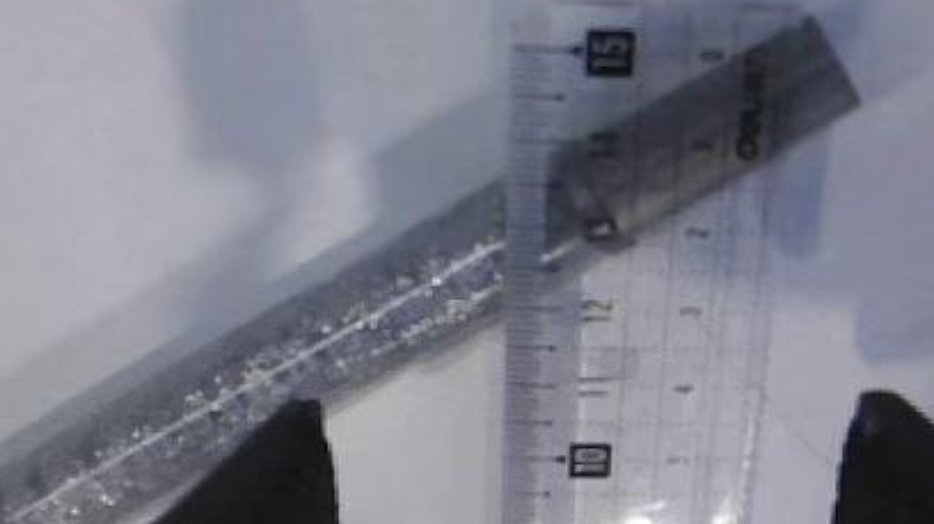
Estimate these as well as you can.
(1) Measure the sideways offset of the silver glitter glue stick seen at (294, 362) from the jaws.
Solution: left 3.6 centimetres
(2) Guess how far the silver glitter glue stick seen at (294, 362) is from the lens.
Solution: 14.0 centimetres
